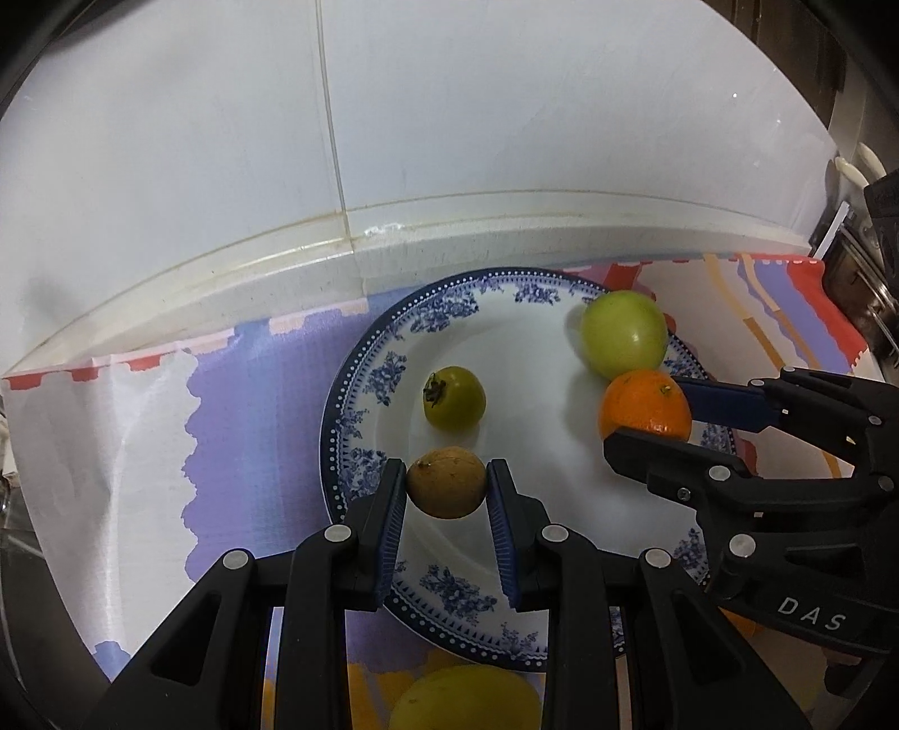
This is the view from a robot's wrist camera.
Operator: Is the small green tomato-like fruit located at (454, 398) less than 2.6 in wide?
[A] Yes [B] No
Robot: A
Operator: Relative to the large green fruit located at (622, 328), which way is the small green tomato-like fruit located at (454, 398) in the photo: right or left?
[A] left [B] right
Robot: A
Operator: Getting the small brown round fruit located at (448, 482) to the large green fruit located at (622, 328) means moving it which way on screen, right or left?
[A] right [B] left
Robot: A
Operator: Which direction in the image, down or up, should the large green fruit located at (622, 328) be moved toward the small brown round fruit located at (448, 482)?
[A] down [B] up
Robot: A
